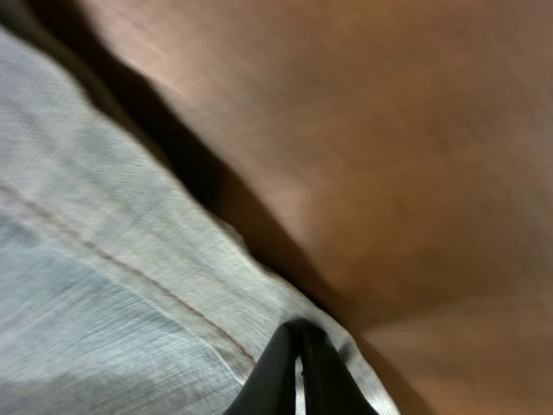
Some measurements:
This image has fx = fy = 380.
Could you estimate how far point (x=15, y=54) is from the camera?
[A] 6.1 inches [B] 3.0 inches
B
Let me know the depth of point (x=203, y=200).
[A] 3.3 inches [B] 18.4 inches [C] 5.8 inches [D] 10.3 inches
A
From where this photo was taken, how far away is point (x=228, y=141)?
[A] 2.9 inches [B] 5.5 inches
A
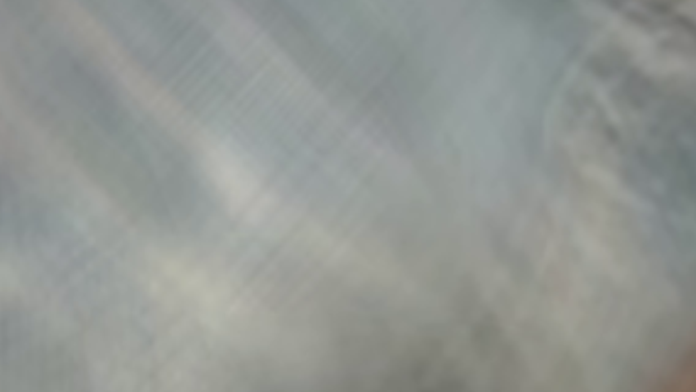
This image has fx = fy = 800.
Could you estimate how far point (x=138, y=57) is from the camera?
[A] 6.9 inches [B] 2.6 inches [C] 1.6 inches [D] 4.2 inches
A
Let me know the depth of point (x=253, y=52).
[A] 7.2 inches [B] 4.7 inches [C] 10.9 inches [D] 3.1 inches
A
From where this photo was taken, how far away is point (x=432, y=344)?
[A] 4.3 inches [B] 7.1 inches [C] 2.6 inches [D] 1.6 inches
B
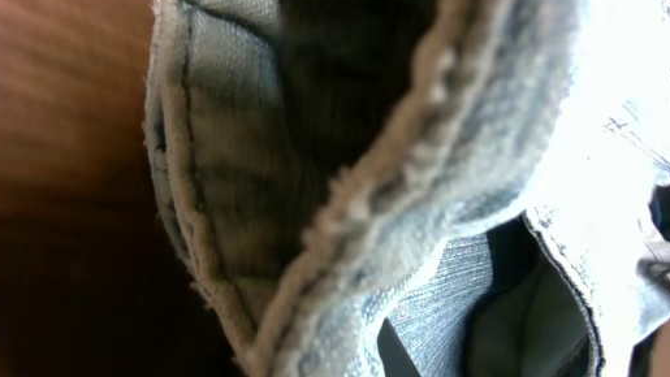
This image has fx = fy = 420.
Could you estimate how far point (x=57, y=215) is from the camera?
[A] 2.6 inches [B] 1.5 inches
A
Let me know the depth of point (x=120, y=169).
[A] 2.8 inches [B] 4.2 inches
A
From where this photo was taken, how far away is point (x=135, y=256)?
[A] 6.4 inches [B] 4.4 inches [C] 3.1 inches
C
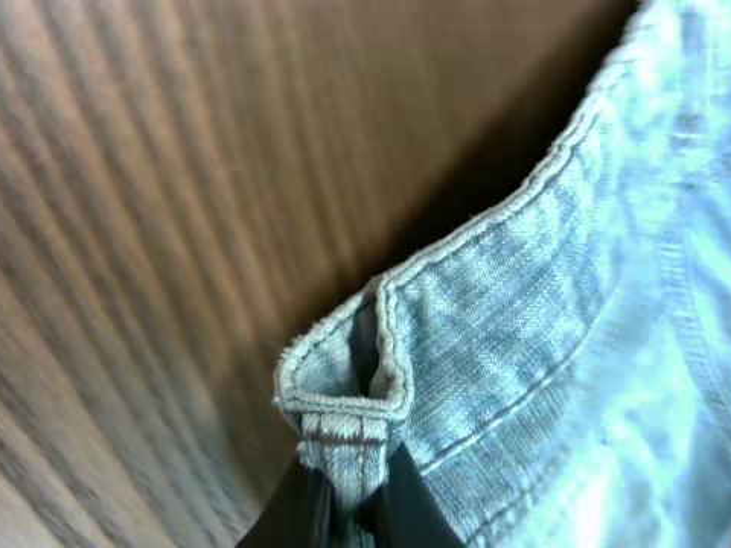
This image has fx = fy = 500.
Could you estimate how far point (x=273, y=69) is from the camera?
[A] 4.0 inches [B] 17.9 inches [C] 1.9 inches [D] 8.4 inches
A
Let me know the depth of point (x=381, y=92).
[A] 16.2 inches [B] 4.6 inches [C] 2.4 inches [D] 8.6 inches
B
From where this photo was taken, how far away is point (x=113, y=44)?
[A] 1.6 inches [B] 3.3 inches
B
